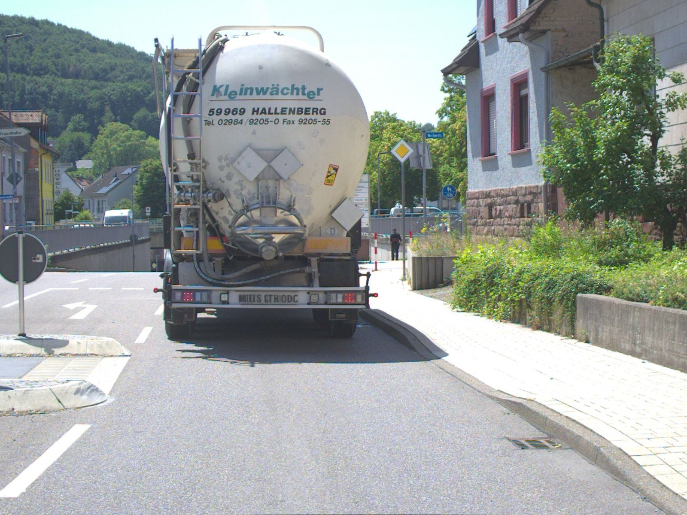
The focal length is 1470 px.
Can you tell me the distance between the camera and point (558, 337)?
17292 millimetres

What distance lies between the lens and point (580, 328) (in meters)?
17.0

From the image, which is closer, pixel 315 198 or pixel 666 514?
pixel 666 514

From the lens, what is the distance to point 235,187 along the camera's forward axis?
55.1 feet

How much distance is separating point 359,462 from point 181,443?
4.69ft

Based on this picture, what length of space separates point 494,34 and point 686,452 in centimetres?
2801

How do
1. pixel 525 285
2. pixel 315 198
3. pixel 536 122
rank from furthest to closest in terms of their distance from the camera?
1. pixel 536 122
2. pixel 525 285
3. pixel 315 198

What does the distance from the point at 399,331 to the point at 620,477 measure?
11.7 metres

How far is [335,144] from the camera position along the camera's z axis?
16.9 meters

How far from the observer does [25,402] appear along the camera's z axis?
11.6 metres

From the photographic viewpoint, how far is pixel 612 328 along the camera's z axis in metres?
15.8

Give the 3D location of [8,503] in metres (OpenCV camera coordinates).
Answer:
(-1.80, 1.31, 7.91)

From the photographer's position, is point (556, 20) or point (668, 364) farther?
point (556, 20)

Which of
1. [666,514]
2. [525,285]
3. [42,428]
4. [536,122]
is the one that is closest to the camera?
[666,514]

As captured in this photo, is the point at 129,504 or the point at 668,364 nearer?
the point at 129,504

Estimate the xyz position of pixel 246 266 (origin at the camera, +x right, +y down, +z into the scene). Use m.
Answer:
(-1.15, 0.11, 17.39)

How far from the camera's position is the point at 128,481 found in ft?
28.4

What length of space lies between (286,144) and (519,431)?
6.75 metres

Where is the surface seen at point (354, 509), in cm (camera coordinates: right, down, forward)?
(6, 135, 794)

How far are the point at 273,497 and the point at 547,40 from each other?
2369cm

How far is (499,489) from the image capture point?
27.9 feet

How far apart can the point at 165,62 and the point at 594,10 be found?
14797mm

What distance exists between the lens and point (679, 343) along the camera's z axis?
1349 cm
